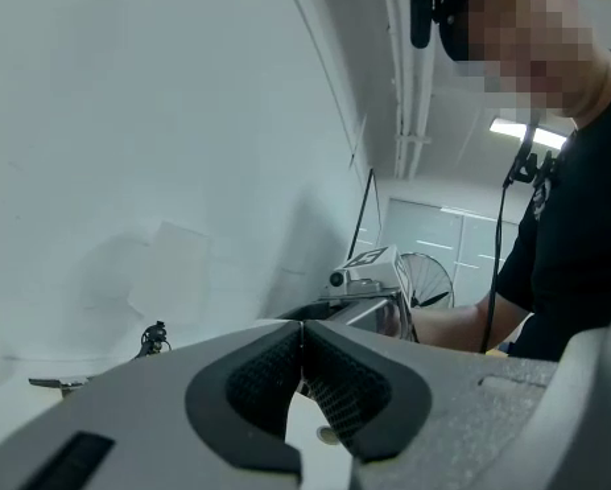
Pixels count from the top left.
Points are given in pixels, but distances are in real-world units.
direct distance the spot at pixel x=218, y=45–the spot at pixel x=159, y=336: 0.747 meters
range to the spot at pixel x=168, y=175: 0.397 meters
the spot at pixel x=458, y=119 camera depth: 2.000 meters
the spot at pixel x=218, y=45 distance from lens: 0.364 meters
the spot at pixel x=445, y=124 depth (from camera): 2.166 meters
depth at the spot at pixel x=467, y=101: 1.587 meters
